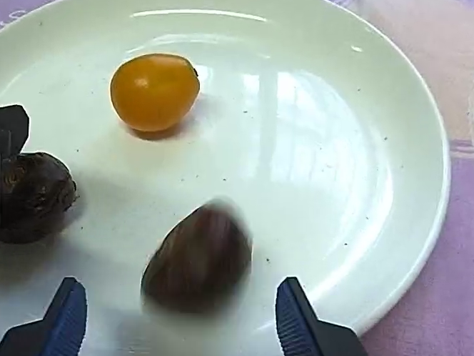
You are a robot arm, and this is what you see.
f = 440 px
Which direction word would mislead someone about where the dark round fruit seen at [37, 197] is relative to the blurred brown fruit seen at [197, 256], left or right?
right
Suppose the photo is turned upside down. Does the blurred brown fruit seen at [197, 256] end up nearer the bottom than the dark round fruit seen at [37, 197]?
no
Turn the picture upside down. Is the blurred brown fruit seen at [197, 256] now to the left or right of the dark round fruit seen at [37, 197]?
left
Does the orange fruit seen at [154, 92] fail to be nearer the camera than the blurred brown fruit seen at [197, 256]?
yes
